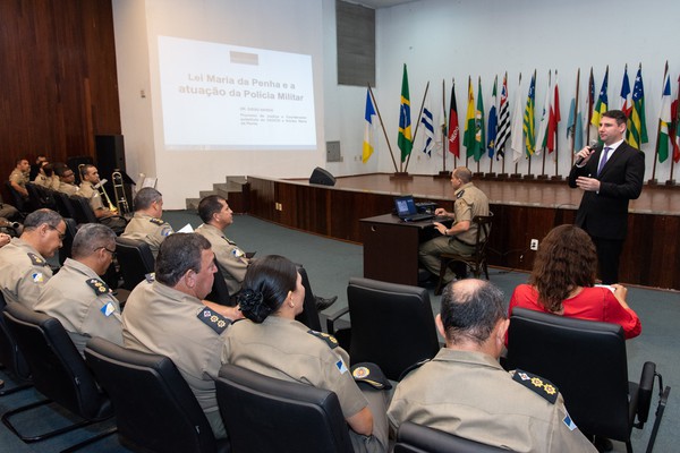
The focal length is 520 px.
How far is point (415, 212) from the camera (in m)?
4.72
